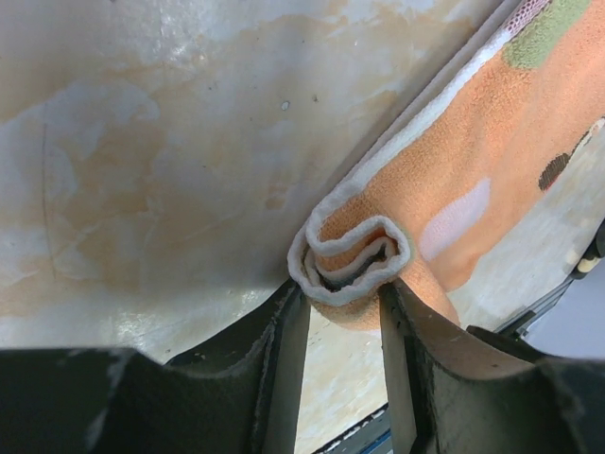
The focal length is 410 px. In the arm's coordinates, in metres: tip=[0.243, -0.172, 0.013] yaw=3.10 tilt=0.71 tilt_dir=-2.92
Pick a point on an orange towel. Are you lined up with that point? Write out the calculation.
Orange towel: at (439, 191)
Spot straight below the gripper: (341, 279)
Gap right in the picture ≈ 0.044 m
Gap up in the picture ≈ 0.022 m
Picture right, in the arm's axes = (cos(yaw), sin(yaw)) = (cos(3.10), sin(3.10)) = (-0.999, 0.042)
Picture up, in the arm's axes = (-sin(yaw), cos(yaw)) = (-0.042, -0.999)
Move = gap right × picture right + gap up × picture up = 0.044 × (-0.999, 0.042) + 0.022 × (-0.042, -0.999) = (-0.045, -0.020) m
Goal = tip + move = (0.243, -0.172) + (-0.045, -0.020) = (0.198, -0.192) m
Length of the move = √((-0.045)² + (-0.020)²) = 0.049 m
Lined up (within 0.02 m)? 0.049 ≥ 0.02, so no
